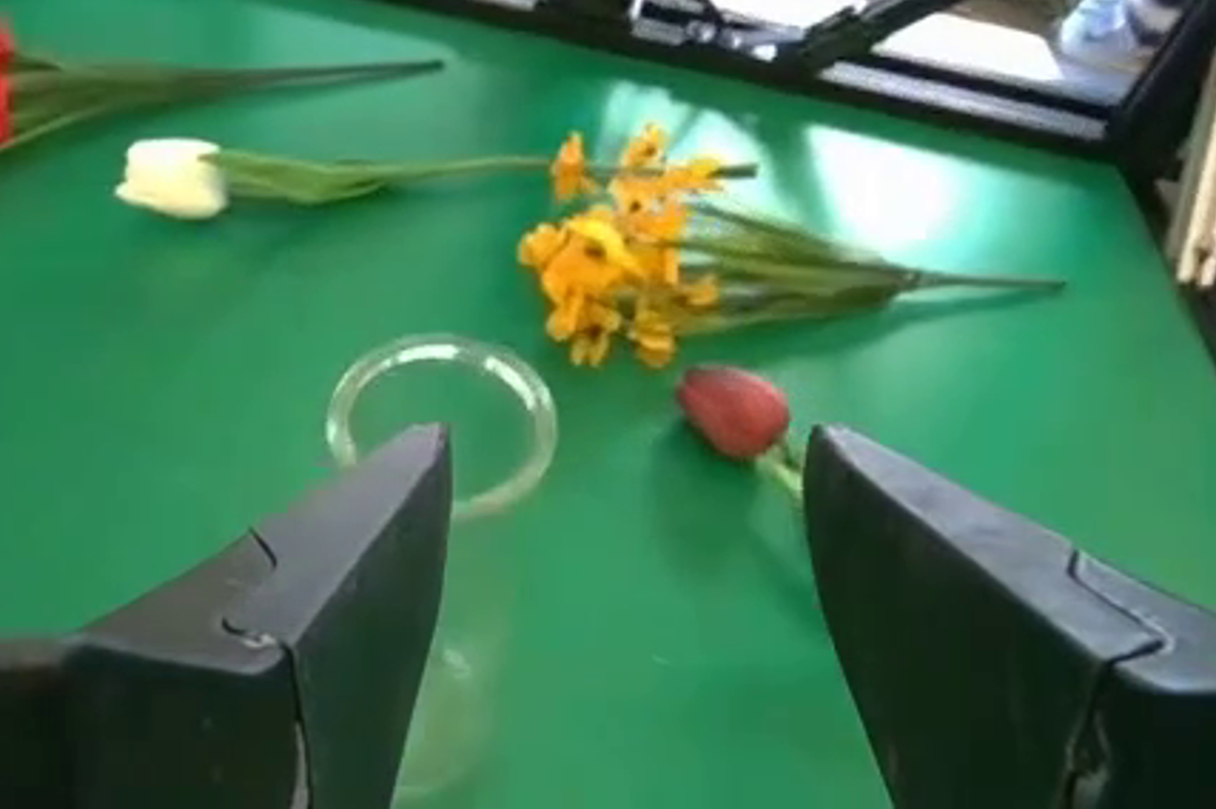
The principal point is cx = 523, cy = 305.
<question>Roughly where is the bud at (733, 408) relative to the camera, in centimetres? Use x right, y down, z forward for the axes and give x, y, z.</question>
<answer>(8.2, 3.9, 36.0)</answer>
